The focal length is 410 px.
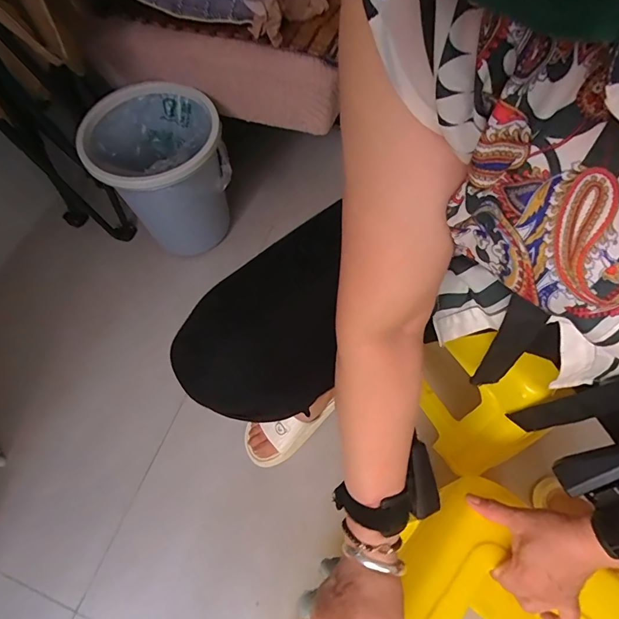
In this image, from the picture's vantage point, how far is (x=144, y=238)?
3.031 feet

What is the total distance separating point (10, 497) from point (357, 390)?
0.724 m

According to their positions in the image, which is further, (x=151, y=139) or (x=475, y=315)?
(x=151, y=139)

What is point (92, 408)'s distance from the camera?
790 mm

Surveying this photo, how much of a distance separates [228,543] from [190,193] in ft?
1.938

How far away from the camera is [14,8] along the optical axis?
48.5 centimetres

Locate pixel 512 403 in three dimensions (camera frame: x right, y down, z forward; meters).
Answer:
(0.241, 0.112, 0.485)

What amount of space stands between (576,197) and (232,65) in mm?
668

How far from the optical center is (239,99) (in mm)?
720

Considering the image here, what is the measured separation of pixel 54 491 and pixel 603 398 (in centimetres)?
81.6

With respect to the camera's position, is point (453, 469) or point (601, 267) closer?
point (601, 267)

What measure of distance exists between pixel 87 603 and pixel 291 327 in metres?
0.587

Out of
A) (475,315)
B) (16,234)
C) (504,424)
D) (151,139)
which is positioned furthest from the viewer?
(16,234)

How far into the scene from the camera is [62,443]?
2.449ft

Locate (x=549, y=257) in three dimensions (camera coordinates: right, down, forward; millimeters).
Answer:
(124, -27, 211)

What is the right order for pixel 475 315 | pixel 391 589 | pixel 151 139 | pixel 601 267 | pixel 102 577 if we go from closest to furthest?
pixel 601 267, pixel 391 589, pixel 475 315, pixel 102 577, pixel 151 139

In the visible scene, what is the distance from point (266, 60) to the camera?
668mm

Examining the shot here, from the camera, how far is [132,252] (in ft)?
3.087

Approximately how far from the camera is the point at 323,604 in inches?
13.56

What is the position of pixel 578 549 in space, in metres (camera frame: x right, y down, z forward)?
(0.238, 0.213, 0.363)

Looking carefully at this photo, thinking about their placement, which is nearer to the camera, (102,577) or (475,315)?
(475,315)

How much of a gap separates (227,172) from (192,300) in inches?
12.68

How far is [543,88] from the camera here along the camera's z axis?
159 mm
